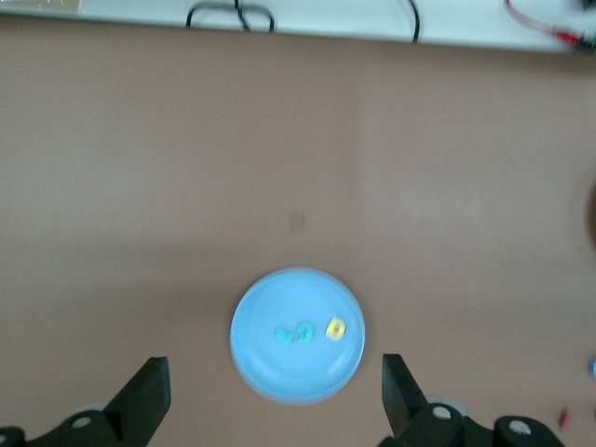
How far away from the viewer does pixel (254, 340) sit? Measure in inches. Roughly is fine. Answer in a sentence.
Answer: I'd estimate 22 in.
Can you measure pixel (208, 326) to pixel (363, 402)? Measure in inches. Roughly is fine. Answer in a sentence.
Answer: They're about 11 in apart.
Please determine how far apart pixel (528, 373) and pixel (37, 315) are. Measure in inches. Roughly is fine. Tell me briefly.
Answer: About 30 in.
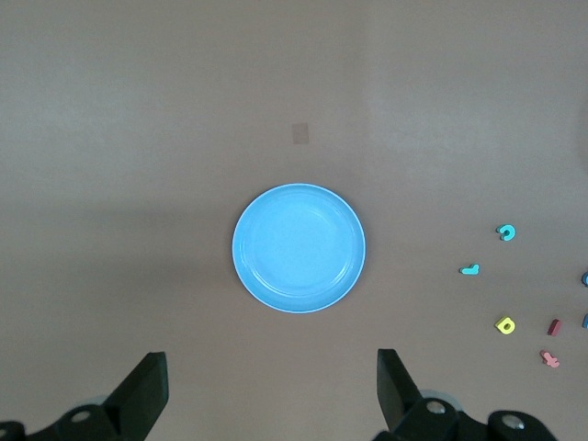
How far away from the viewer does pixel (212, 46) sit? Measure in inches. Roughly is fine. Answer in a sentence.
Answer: I'd estimate 20 in.
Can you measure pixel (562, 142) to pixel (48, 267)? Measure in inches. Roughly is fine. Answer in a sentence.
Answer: They're about 32 in apart.
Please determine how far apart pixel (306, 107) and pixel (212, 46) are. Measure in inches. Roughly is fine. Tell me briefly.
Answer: About 6 in.
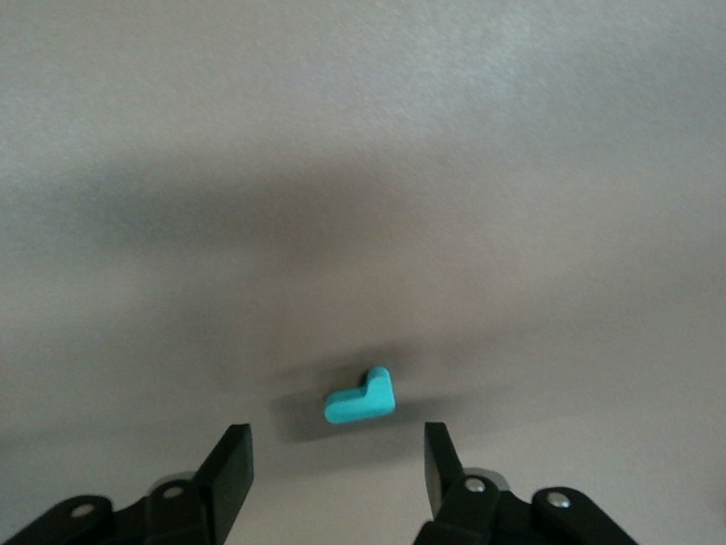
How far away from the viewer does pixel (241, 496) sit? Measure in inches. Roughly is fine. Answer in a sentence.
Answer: I'd estimate 6 in.
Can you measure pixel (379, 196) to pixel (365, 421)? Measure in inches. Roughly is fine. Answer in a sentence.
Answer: They're about 3 in apart.
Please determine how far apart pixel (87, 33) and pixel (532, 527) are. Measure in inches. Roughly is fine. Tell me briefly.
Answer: About 7 in.
